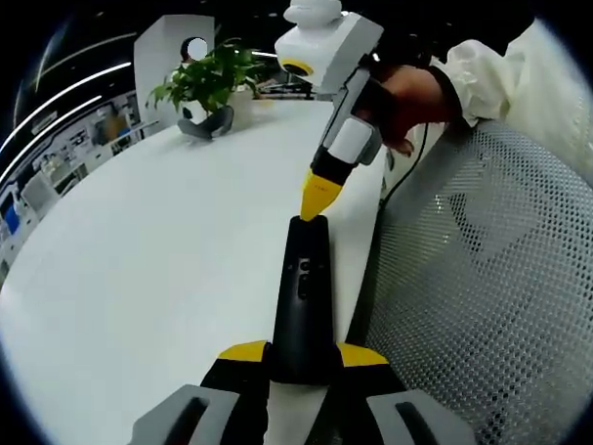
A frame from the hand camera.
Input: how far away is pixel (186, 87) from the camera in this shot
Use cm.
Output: Approximately 49.4cm
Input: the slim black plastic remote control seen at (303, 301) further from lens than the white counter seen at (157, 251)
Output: No
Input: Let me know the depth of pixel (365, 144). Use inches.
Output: Approximately 5.1in
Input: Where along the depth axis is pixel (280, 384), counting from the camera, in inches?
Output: Approximately 3.7in
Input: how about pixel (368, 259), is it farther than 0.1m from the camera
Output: Yes
